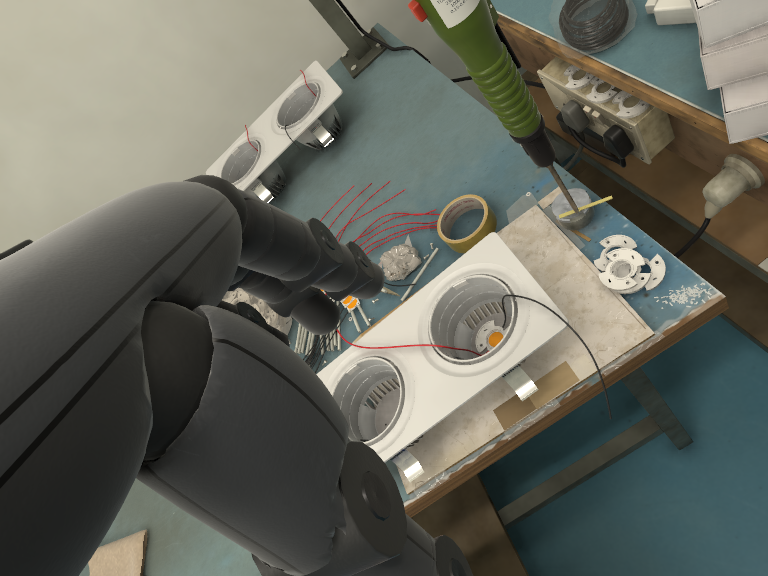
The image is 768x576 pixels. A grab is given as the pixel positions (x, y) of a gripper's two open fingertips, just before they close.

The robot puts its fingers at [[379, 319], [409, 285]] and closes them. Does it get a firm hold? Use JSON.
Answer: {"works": false, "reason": "misses"}

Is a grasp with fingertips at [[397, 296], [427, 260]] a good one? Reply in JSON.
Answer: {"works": false, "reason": "slips"}

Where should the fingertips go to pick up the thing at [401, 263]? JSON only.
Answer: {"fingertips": [[386, 285], [415, 251]]}

